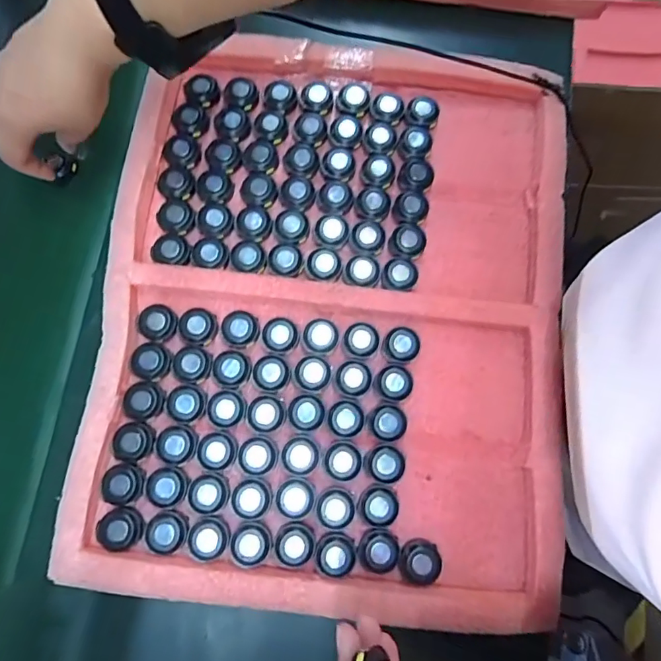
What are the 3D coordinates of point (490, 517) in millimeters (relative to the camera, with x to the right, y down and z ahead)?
(120, 141, 348)

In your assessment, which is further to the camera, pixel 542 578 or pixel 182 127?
pixel 182 127

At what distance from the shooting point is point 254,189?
39.0 centimetres

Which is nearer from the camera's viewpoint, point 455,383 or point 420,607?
point 420,607

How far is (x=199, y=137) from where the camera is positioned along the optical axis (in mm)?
411

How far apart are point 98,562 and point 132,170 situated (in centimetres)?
30.2

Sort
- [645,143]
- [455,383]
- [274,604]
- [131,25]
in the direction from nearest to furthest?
[131,25], [274,604], [455,383], [645,143]

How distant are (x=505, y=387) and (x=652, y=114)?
480mm

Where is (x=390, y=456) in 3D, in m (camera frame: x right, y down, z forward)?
(0.045, 0.094, 0.347)

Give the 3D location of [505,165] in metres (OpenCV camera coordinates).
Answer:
(0.157, -0.147, 0.414)

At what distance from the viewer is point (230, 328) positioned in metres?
0.363

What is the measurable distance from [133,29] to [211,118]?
129 millimetres

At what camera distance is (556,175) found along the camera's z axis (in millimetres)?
401

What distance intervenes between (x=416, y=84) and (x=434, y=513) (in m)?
0.370

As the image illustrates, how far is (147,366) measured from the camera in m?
0.355

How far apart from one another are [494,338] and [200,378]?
237 millimetres

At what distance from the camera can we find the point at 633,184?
75.4cm

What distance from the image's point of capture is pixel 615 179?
744 millimetres

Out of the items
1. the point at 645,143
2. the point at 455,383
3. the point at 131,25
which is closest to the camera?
the point at 131,25

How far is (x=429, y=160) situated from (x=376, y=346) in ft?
0.577

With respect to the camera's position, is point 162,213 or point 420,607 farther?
point 162,213

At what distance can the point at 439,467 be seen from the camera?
0.357 meters

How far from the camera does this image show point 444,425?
0.364 meters
